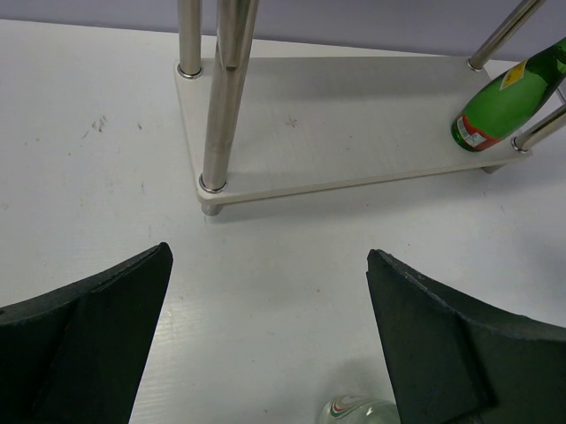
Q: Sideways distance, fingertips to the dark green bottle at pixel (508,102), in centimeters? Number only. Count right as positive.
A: 27
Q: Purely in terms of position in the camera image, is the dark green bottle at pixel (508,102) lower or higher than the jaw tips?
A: higher
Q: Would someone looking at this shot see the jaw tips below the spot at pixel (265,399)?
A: no
